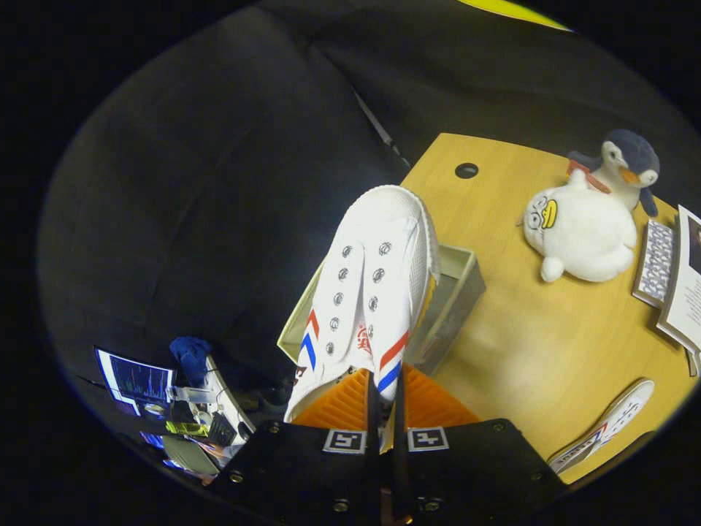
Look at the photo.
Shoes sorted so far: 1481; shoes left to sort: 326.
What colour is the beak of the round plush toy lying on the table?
The round plush toy's beak is yellow.
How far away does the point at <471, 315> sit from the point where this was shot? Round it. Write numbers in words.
Thirty-four centimetres
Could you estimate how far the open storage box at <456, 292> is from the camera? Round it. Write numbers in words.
Twenty-four centimetres
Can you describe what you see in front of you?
I see a white shoe held in my orange-fingered gripper above an open box, beside a wooden table with two plush toys, a keyboard and another shoe on it.
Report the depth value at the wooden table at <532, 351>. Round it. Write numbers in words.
Twenty-six centimetres
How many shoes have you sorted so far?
I have sorted 1481 shoes so far.
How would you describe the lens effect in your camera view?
Wide fisheye view with dark, rounded edges.
